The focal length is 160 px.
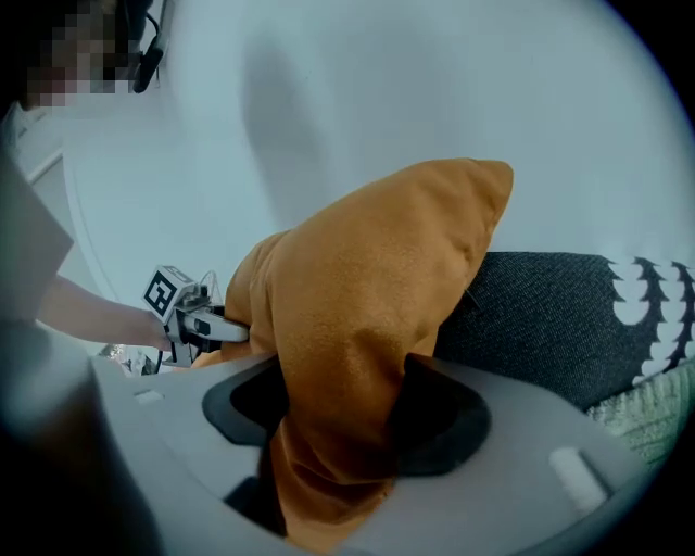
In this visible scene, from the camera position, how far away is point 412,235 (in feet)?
0.26

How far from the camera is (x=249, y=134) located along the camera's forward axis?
40.2cm

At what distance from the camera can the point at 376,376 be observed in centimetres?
6.9

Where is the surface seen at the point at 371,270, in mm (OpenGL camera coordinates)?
(11, 2, -74)

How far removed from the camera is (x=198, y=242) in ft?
3.75

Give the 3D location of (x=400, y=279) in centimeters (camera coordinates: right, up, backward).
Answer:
(2.5, -0.2, -7.5)

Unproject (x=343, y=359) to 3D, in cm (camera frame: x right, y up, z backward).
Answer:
(-0.1, -3.6, -6.6)

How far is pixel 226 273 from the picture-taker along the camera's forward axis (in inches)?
43.95

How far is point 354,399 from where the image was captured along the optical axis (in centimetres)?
6.7

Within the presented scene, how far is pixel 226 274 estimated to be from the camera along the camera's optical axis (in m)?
1.12

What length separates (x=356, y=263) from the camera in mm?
74

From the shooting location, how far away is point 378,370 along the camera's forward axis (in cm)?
6.9

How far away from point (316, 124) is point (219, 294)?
1393mm
